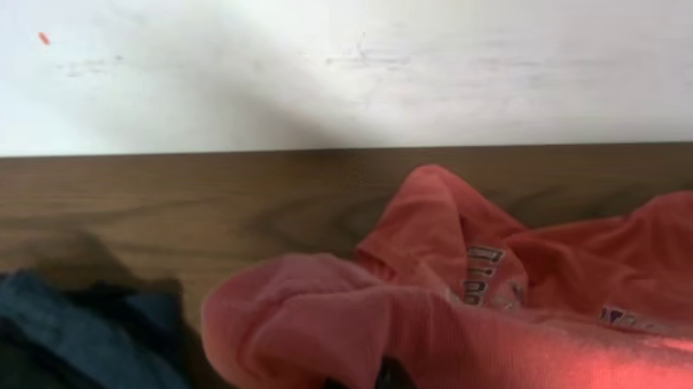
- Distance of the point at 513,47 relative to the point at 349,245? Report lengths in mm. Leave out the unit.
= 266
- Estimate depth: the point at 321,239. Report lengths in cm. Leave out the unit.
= 51
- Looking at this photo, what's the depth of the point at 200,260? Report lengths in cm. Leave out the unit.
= 49
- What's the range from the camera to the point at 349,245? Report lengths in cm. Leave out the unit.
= 51
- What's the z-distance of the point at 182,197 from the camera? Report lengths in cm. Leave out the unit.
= 53
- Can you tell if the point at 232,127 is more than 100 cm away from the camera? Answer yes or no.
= No
